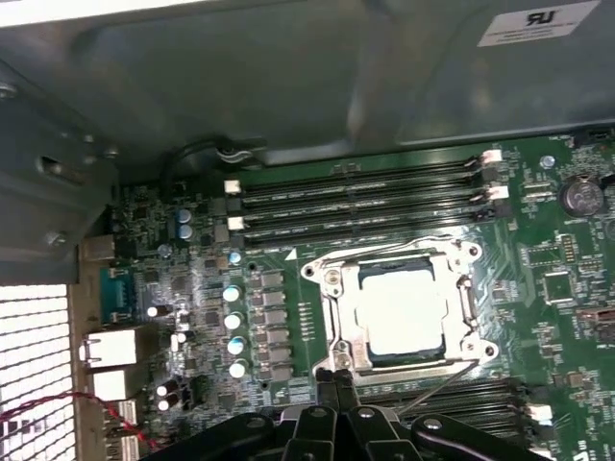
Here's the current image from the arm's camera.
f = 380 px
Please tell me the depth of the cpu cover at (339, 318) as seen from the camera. 20.9 cm
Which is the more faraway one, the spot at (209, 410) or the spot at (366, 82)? the spot at (209, 410)
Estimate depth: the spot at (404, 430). 10.5 cm
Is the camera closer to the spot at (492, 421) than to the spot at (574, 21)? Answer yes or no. no
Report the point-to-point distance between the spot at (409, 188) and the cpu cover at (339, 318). 8.4 cm
